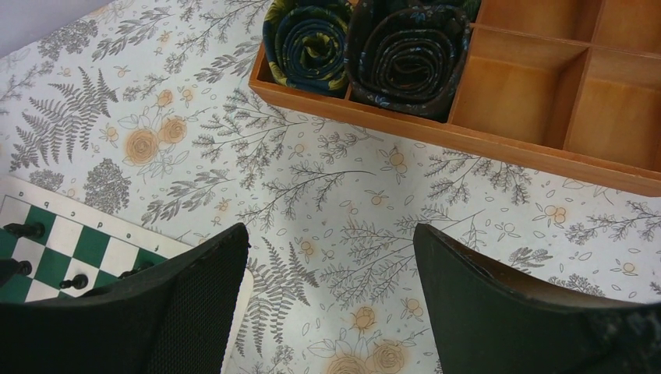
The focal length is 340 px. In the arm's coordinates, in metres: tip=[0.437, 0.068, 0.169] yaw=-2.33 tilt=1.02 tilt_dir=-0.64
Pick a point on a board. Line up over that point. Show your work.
Board: pixel (95, 245)
Spot straight below the gripper: (366, 233)
Offset right in the picture ≈ -0.288 m
Offset up in the picture ≈ -0.013 m
Picture right, in the arm's axes = (cos(yaw), sin(yaw)) = (cos(-2.33), sin(-2.33)) = (-0.688, -0.725)
Picture up, in the arm's axes = (-sin(yaw), cos(yaw)) = (0.725, -0.688)
Move = offset right × picture right + offset up × picture up = -0.288 × (-0.688, -0.725) + (-0.013) × (0.725, -0.688) = (0.189, 0.218) m
New position = tip + move = (0.437, 0.068) + (0.189, 0.218) = (0.626, 0.286) m
Length of the move = √(0.189² + 0.218²) = 0.289 m
Lined up before the move (within 0.02 m)? 0.289 ≥ 0.02, so no
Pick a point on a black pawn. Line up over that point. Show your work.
Black pawn: pixel (79, 282)
Spot straight below the gripper: (366, 233)
Offset right in the picture ≈ -0.301 m
Offset up in the picture ≈ -0.051 m
Picture right, in the arm's axes = (cos(yaw), sin(yaw)) = (cos(-2.33), sin(-2.33)) = (-0.688, -0.725)
Picture up, in the arm's axes = (-sin(yaw), cos(yaw)) = (0.725, -0.688)
Move = offset right × picture right + offset up × picture up = -0.301 × (-0.688, -0.725) + (-0.051) × (0.725, -0.688) = (0.170, 0.253) m
New position = tip + move = (0.437, 0.068) + (0.170, 0.253) = (0.607, 0.321) m
Length of the move = √(0.170² + 0.253²) = 0.305 m
Lined up before the move (within 0.02 m)? 0.305 ≥ 0.02, so no
